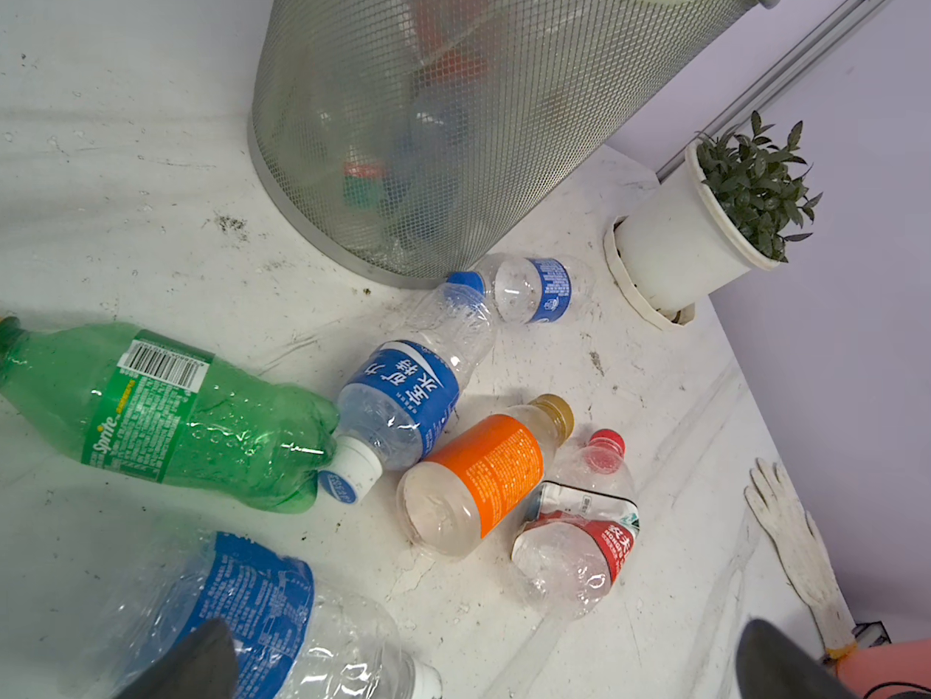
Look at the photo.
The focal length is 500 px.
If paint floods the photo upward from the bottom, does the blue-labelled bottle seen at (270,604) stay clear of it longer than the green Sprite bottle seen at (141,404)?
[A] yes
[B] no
[B]
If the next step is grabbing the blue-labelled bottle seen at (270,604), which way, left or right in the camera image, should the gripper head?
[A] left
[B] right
[A]
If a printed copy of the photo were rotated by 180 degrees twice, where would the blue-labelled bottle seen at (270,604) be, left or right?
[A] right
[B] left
[B]
